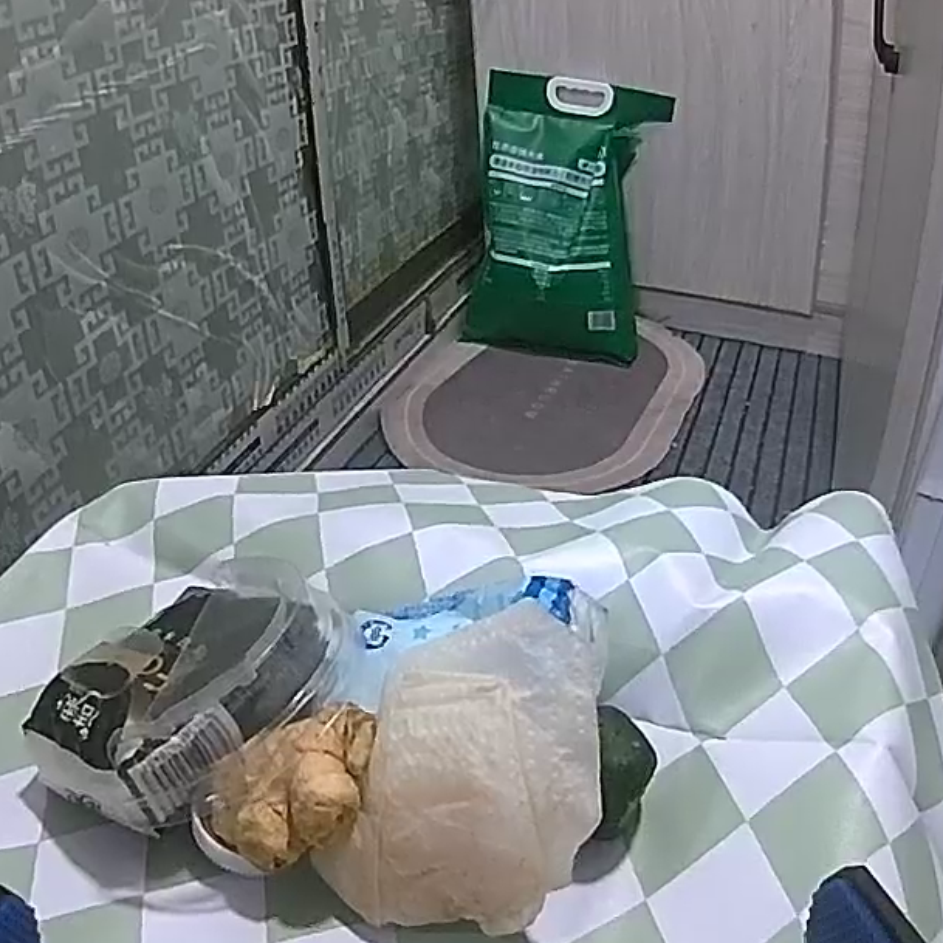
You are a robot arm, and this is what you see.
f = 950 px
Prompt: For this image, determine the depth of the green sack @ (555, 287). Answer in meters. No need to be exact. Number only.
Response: 1.31

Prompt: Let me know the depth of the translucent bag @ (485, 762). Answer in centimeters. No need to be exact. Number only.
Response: 19

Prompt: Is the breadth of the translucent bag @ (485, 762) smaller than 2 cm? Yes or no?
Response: No.

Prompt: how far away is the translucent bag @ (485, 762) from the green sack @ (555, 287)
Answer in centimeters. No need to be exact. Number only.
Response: 124

